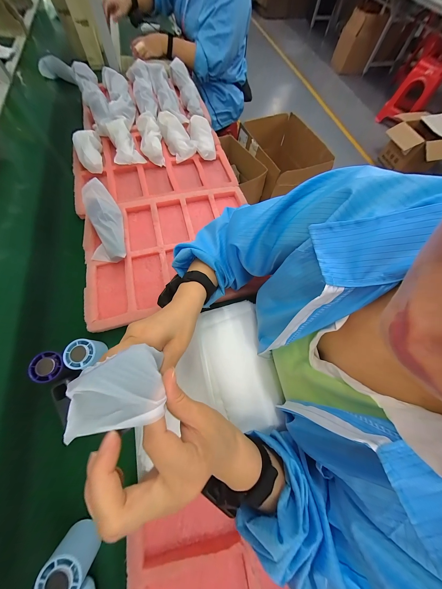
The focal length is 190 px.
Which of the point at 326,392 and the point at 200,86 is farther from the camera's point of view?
the point at 200,86

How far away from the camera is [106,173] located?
22.23 inches

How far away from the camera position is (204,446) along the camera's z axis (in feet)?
0.52

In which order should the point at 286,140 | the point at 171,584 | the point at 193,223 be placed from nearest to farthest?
the point at 171,584 → the point at 193,223 → the point at 286,140

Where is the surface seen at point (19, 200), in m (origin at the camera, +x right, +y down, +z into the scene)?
(-0.714, -0.334, 0.665)

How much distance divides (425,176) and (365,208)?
0.05 meters

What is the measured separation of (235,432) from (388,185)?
0.29 meters

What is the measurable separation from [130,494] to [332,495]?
224mm

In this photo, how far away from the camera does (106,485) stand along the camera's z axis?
11.7cm

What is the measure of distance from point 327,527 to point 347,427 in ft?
0.41

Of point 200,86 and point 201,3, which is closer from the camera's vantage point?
point 201,3

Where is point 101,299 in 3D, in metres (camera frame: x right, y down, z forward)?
(-0.267, 0.011, 0.421)

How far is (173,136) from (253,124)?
2.710 feet

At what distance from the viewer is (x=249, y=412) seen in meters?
0.33

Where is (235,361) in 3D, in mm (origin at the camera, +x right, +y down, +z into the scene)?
(29, 131, 369)

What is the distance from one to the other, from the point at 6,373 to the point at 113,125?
2.369ft

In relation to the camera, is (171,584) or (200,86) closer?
(171,584)

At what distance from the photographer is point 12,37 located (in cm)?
83.9

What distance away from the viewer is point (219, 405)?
0.33 meters

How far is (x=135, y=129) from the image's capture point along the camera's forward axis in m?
0.63

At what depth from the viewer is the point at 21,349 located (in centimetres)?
48.0

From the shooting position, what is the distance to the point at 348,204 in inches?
7.34

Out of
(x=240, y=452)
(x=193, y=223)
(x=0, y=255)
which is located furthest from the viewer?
(x=0, y=255)
